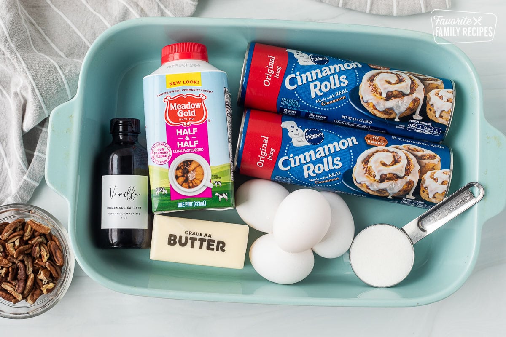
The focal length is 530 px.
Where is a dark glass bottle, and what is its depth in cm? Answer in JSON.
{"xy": [124, 189], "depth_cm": 45.1}
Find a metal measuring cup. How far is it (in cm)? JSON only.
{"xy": [396, 243], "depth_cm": 47.7}
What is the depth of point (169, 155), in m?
0.444
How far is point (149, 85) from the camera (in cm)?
44.6
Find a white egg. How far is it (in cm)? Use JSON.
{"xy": [336, 228], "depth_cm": 47.1}
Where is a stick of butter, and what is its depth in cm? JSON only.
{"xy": [199, 241], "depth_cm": 46.9}
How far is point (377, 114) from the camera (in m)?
0.463
